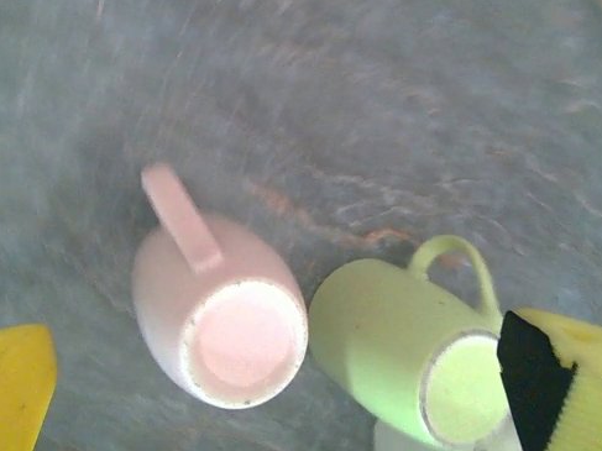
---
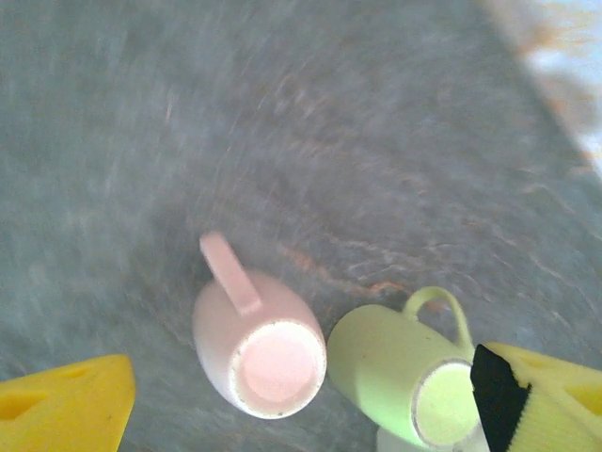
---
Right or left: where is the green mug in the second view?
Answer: right
